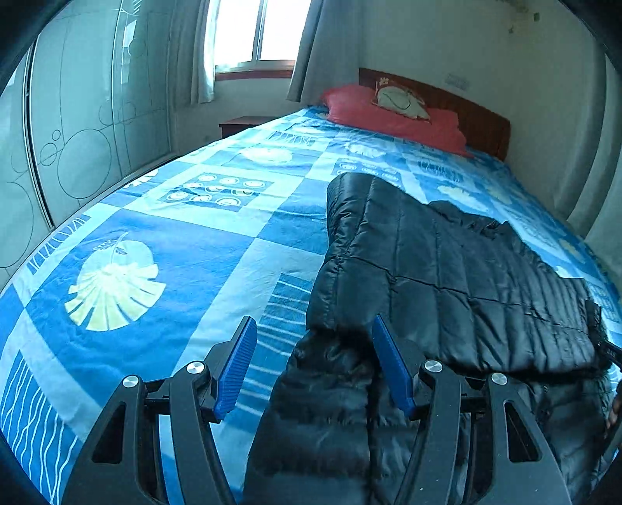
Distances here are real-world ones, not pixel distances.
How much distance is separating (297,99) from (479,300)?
167.4 centimetres

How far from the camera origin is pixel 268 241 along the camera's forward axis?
0.865 ft

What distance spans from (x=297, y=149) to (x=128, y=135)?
1795 mm

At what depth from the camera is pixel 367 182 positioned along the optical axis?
0.935 ft

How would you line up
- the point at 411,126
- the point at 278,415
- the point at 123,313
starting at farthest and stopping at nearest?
the point at 411,126, the point at 123,313, the point at 278,415

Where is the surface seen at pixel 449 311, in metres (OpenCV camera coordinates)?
(0.107, 0.041, 0.165)

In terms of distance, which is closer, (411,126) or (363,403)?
(363,403)

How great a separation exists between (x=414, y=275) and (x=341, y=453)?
0.479 ft

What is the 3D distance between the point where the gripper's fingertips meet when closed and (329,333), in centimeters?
2.5

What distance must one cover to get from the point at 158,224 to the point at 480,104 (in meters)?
1.947

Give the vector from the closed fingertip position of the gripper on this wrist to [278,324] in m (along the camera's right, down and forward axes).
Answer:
(-0.028, 0.017, 0.053)

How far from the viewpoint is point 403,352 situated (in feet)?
0.272

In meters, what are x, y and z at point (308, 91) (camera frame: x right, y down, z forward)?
(-0.041, -1.135, 1.321)

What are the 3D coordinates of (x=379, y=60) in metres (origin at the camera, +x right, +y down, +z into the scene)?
(0.442, -1.344, 1.152)

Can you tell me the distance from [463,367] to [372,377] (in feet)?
0.242

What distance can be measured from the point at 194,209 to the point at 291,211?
139 millimetres

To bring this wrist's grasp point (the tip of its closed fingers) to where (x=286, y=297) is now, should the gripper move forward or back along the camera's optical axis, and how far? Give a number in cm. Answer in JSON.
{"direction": "forward", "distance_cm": 7.5}

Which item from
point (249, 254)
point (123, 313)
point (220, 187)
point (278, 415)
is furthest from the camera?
point (220, 187)

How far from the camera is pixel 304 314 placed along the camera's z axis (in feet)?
0.643

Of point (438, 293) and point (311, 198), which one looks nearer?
point (438, 293)

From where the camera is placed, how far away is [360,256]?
0.626 feet

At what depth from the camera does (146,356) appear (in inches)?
5.42

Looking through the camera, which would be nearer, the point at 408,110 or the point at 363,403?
the point at 363,403

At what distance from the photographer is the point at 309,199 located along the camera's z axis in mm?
360

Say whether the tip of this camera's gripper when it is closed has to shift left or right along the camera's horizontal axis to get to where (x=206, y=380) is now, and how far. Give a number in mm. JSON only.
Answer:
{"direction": "left", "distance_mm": 37}

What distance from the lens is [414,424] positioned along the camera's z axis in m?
0.109

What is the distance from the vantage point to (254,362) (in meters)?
0.156
